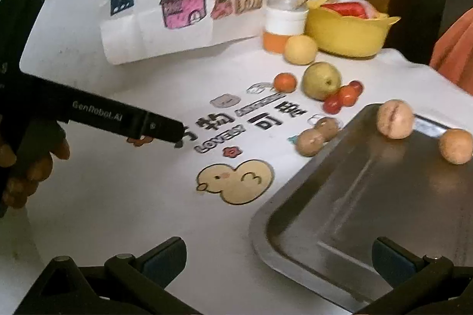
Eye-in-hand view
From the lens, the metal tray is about 26.4 cm away.
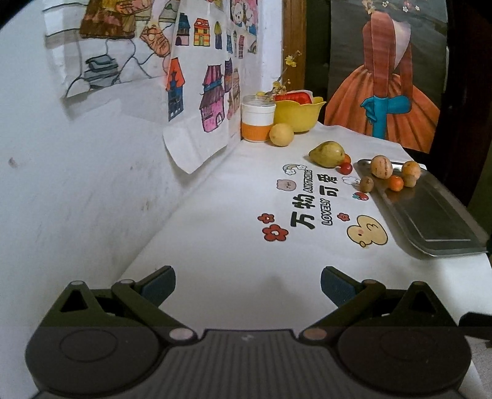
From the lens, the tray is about 29.5 cm away.
